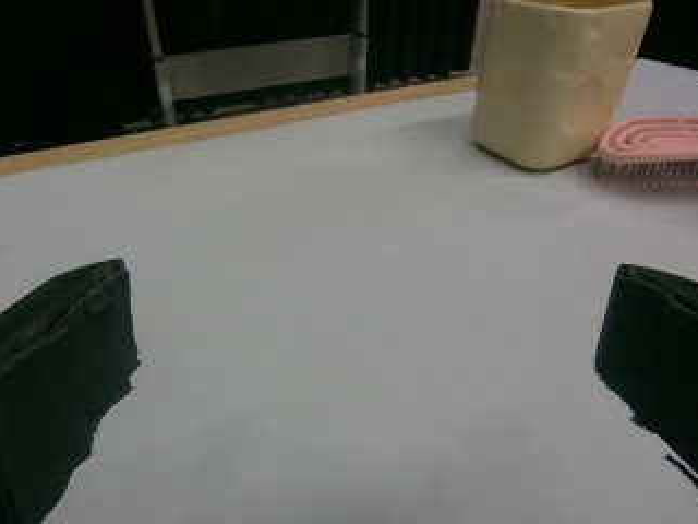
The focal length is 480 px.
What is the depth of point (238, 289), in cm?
25.0
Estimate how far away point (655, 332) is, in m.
0.08
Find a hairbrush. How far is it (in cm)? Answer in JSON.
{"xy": [694, 153], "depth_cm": 30.5}
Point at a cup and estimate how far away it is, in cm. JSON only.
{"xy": [559, 75], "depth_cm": 30.8}
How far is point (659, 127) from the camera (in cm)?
34.2
